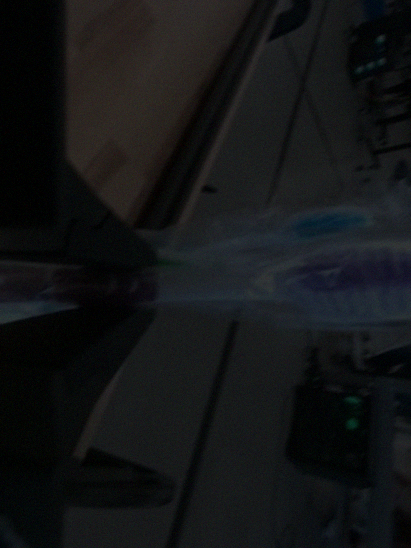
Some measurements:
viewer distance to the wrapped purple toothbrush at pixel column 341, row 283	0.09 meters.
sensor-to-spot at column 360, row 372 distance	2.99 meters.
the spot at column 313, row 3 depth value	3.25 meters.
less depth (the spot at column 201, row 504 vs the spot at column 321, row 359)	The spot at column 201, row 504.
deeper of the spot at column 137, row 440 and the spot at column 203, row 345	The spot at column 203, row 345.
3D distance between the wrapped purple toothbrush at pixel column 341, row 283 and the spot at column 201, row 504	1.89 meters.
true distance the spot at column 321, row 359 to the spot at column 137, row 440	1.95 meters.
